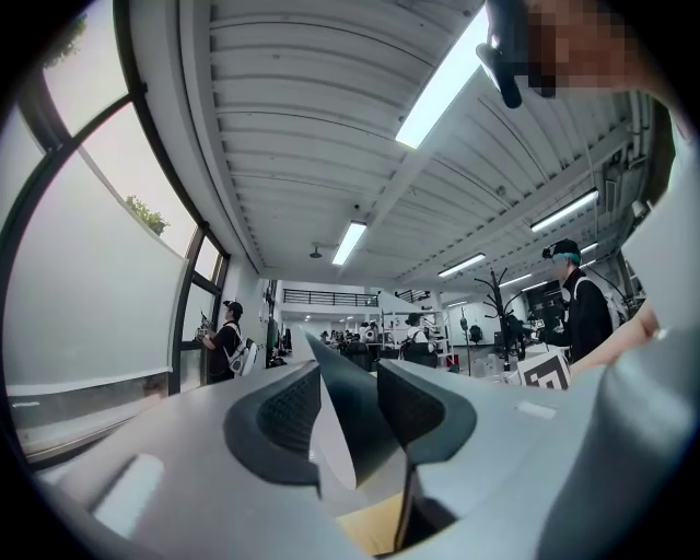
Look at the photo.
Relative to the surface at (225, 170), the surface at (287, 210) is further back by 0.78 m.
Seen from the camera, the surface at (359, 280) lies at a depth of 4.25 m.
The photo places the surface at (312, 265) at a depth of 3.79 m.
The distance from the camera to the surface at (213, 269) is 2.27 m.
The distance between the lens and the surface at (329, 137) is 1.19 m.
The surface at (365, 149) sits 1.31 m from the camera.
